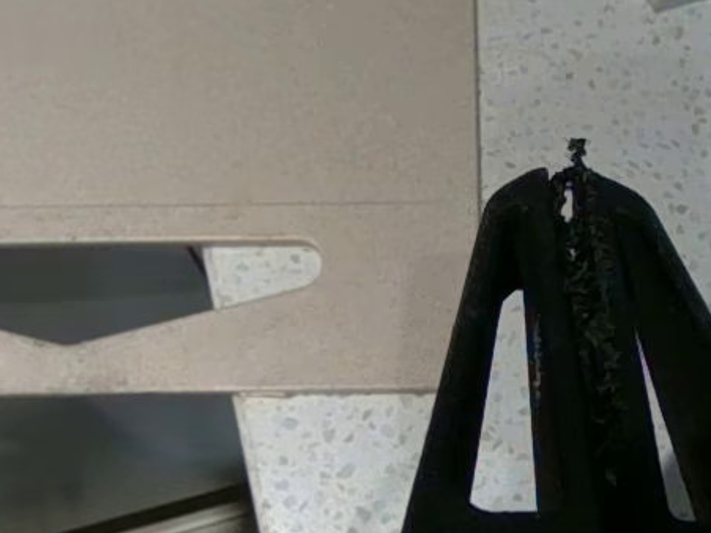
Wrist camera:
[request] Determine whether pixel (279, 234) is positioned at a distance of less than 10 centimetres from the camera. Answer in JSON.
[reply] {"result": false}
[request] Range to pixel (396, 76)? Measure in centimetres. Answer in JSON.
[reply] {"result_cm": 34.5}
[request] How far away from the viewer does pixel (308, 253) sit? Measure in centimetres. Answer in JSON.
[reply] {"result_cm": 32.6}
